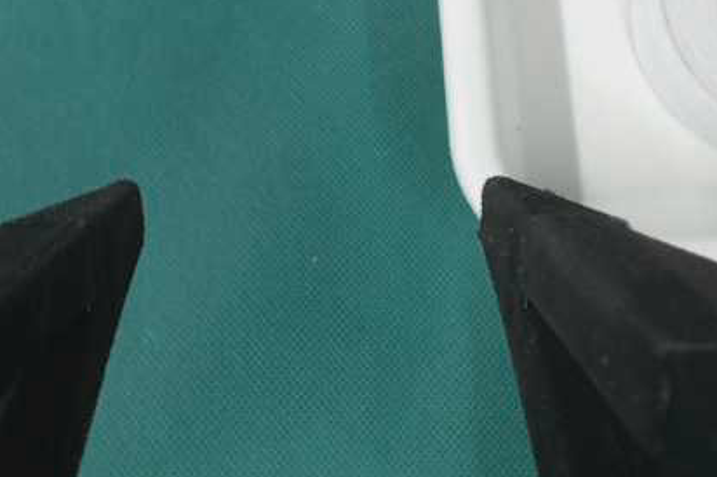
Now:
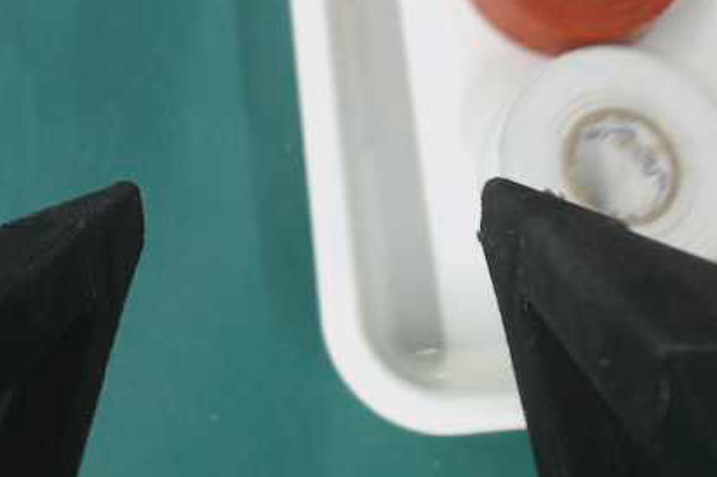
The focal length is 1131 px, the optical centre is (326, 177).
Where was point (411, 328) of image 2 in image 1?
[546, 174]
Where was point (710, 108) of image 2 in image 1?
out of view
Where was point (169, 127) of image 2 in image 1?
out of view
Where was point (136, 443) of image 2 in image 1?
[224, 286]
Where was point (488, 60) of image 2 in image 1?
out of view
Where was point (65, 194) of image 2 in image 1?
[151, 5]
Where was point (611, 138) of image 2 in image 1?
out of view
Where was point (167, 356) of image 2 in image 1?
[263, 191]
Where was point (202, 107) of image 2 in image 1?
out of view
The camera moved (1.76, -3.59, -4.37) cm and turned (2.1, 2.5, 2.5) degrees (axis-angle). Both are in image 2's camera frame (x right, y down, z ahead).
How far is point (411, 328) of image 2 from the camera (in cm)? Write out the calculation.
Same point in image 1: (546, 174)
Lens distortion: small
Without the rotation = (546, 174) rotated by (-2.1, -2.5, -2.5) degrees = (496, 207)
Parallax in y = 207 - 328 = -121 px
Pixels from centre = 207 - 177 = 30 px
Depth = (focal length * move down - pixels from centre * move ahead) / parallax = (1131 * (-3.59) - 30 * (-4.37)) / (-121) = (-4060.29 - (-131.1)) / (-121) = -3929.19 / (-121) = 32.5 cm
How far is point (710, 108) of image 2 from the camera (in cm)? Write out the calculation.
Same point in image 1: out of view, so can't triangulate
Depth ~ 34.3 cm
